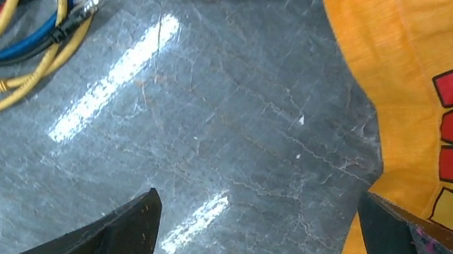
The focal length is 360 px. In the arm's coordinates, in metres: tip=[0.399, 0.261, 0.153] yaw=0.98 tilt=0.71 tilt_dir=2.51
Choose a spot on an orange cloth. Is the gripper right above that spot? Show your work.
Orange cloth: at (443, 19)
Going straight down, the gripper lands at: (254, 151)
Error right in the picture ≈ 0.114 m
Error up in the picture ≈ 0.090 m
Picture right, in the arm's axes = (cos(yaw), sin(yaw)) = (cos(0.98), sin(0.98)) = (0.557, 0.830)
Picture up, in the arm's axes = (-sin(yaw), cos(yaw)) = (-0.830, 0.557)
Move = error right · picture right + error up · picture up = 0.114 · (0.557, 0.830) + 0.090 · (-0.830, 0.557) = (-0.011, 0.145) m
Goal = tip + move = (0.399, 0.261) + (-0.011, 0.145) = (0.388, 0.406) m
Length of the move = √((-0.011)² + 0.145²) = 0.145 m
Lined up (within 0.02 m)? 0.145 ≥ 0.02, so no
